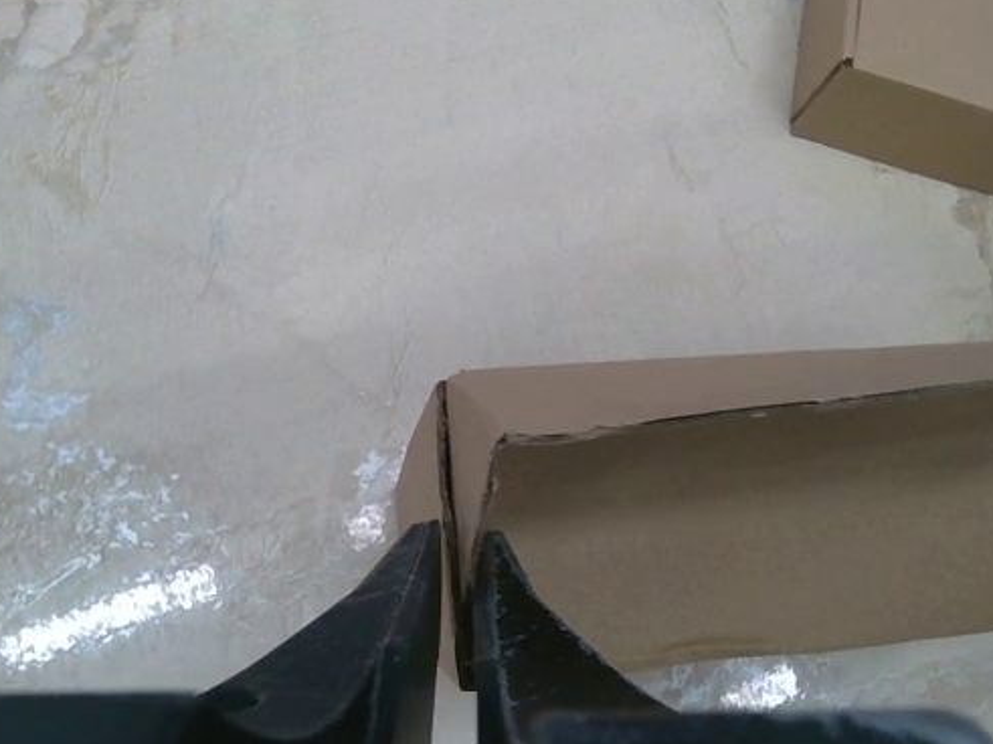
Relative to the gripper, the cardboard at (965,65) is on the right.
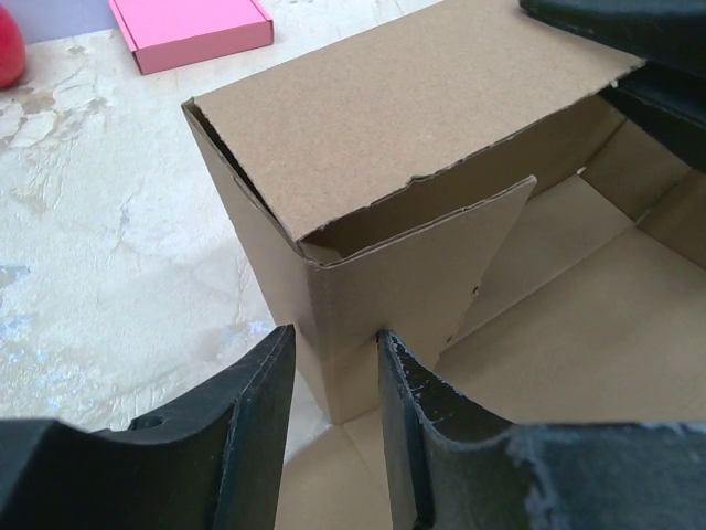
Relative to the gripper, the paper box at (170,33) is on the left.
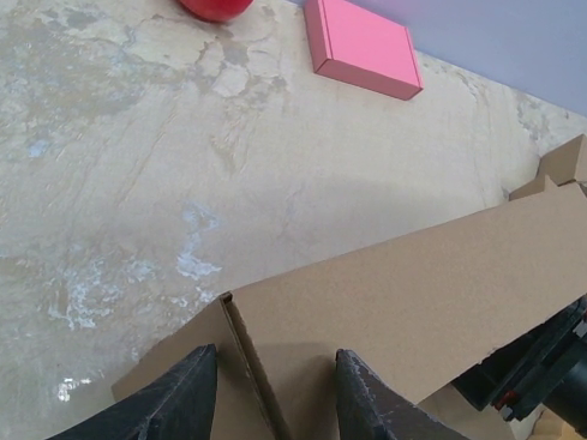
Relative to the gripper, the red ball is on the left.
